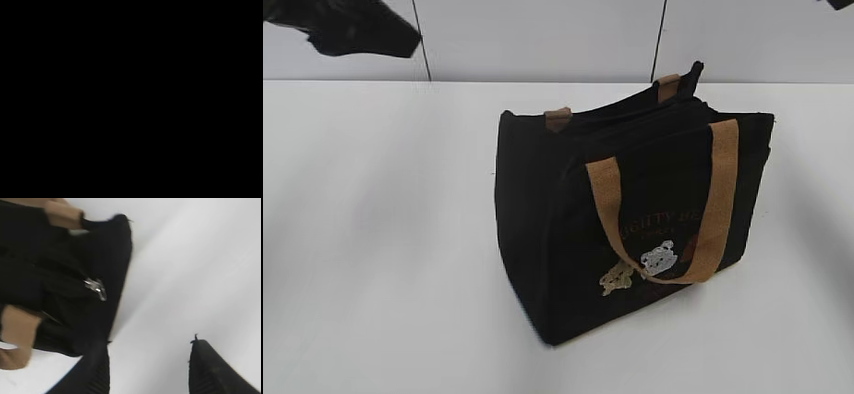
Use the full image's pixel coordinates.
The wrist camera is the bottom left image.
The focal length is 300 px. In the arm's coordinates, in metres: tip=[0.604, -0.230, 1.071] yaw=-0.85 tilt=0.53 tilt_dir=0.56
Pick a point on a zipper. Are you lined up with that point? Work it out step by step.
Zipper: pixel (96, 287)
Where the gripper would land: (127, 342)
Offset right in the picture ~ -0.036 m
Offset up in the picture ~ 0.062 m
Picture right, in the arm's axes = (cos(yaw), sin(yaw)) = (cos(-0.85), sin(-0.85)) = (0.660, -0.751)
Picture up, in the arm's axes = (-sin(yaw), cos(yaw)) = (0.751, 0.660)
Move = offset right * picture right + offset up * picture up = -0.036 * (0.660, -0.751) + 0.062 * (0.751, 0.660) = (0.023, 0.068) m
Target = tip + move = (0.604, -0.230) + (0.023, 0.068) = (0.627, -0.162) m
Length of the move = sqrt(0.023**2 + 0.068**2) = 0.072 m
Lined up (within 0.02 m)? 0.072 >= 0.02, so no
